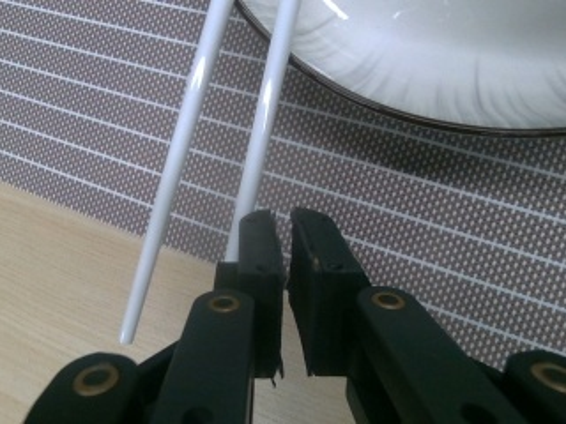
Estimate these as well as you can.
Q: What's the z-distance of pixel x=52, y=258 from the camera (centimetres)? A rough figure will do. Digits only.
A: 15
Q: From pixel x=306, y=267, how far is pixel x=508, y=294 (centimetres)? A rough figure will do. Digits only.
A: 8
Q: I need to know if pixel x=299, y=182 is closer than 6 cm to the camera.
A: no
